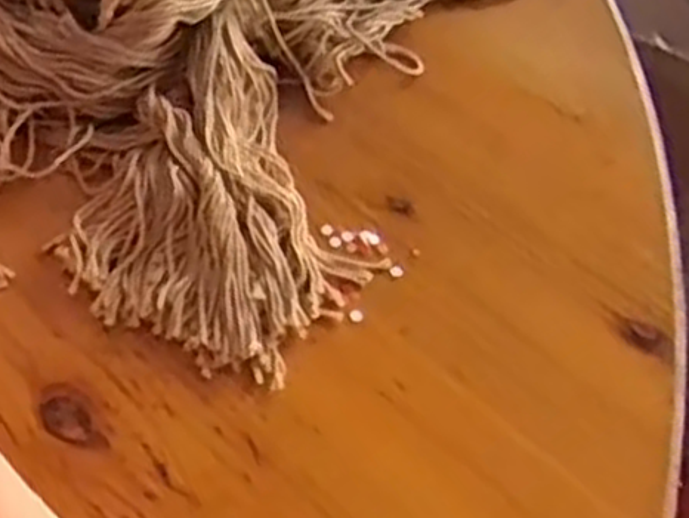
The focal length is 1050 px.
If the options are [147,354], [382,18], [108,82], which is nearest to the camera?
[147,354]

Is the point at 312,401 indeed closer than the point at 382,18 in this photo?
Yes

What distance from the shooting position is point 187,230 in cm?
45.5

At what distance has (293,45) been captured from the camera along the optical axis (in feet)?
1.704

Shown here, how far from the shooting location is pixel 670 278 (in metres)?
0.495

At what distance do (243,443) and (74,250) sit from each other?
11.1cm

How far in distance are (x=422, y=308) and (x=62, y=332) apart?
15.5 cm

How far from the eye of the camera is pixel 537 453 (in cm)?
43.8

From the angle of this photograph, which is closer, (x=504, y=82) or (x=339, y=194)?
(x=339, y=194)

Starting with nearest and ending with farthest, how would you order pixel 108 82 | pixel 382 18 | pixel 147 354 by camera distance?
pixel 147 354
pixel 108 82
pixel 382 18

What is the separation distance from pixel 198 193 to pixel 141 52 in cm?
7.5

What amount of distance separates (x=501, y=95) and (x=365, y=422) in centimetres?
19.7

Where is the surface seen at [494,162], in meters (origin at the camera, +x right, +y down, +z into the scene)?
(0.072, -0.047, 0.517)

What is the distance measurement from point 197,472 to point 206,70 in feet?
0.612

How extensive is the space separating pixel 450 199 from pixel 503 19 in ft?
0.428

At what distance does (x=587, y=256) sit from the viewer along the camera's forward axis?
1.623ft

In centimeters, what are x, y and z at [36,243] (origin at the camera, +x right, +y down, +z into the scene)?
(-13.5, -0.6, 45.2)

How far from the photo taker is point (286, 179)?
0.487 metres

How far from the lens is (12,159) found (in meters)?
0.473

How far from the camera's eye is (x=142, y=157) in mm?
473

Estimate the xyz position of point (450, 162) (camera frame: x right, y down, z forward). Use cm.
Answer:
(5.0, -4.7, 51.3)

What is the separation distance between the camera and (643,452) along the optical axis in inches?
17.63

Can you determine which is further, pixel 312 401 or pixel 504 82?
pixel 504 82
